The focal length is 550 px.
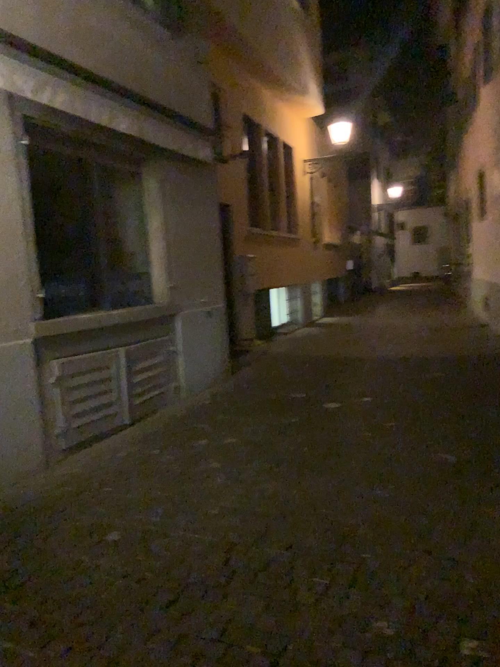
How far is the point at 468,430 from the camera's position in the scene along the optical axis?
4770 mm

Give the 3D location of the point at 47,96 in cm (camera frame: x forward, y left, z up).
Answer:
(414, 151, 171)

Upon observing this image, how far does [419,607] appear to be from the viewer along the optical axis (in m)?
2.49

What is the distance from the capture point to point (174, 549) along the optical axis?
302 cm

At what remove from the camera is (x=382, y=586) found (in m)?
2.66

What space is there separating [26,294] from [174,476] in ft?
5.83

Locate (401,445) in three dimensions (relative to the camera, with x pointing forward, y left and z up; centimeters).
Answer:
(456, -125, -98)

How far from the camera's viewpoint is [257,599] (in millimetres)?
2570

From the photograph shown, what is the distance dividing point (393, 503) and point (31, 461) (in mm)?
2646

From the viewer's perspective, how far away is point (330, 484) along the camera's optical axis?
12.7ft

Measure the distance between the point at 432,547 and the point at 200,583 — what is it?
1.27 metres

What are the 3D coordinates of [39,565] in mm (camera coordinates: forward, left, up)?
(2881, 1090, -1242)

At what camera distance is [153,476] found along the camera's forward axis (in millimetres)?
4039

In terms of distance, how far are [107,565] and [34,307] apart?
7.37ft

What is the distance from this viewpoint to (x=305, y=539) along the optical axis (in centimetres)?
312

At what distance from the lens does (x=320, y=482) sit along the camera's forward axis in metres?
3.92

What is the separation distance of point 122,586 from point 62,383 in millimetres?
2294

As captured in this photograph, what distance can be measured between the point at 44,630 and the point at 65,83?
148 inches
